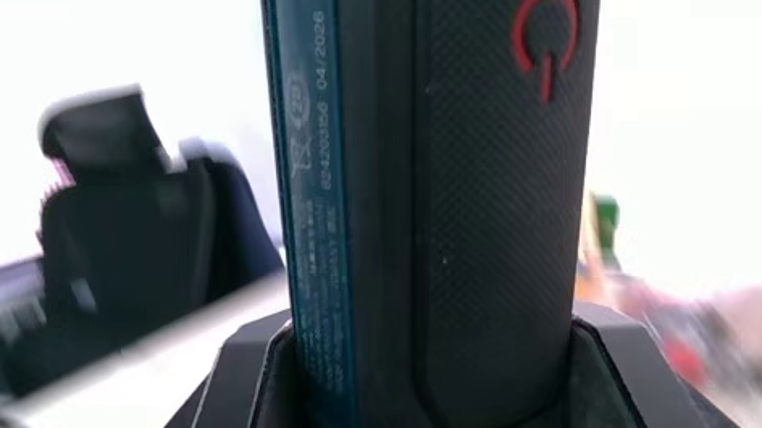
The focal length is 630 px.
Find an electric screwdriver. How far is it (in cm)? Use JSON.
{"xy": [431, 36], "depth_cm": 5.9}
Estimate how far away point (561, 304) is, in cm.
7.4
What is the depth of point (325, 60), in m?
0.061
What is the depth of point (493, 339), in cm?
7.0
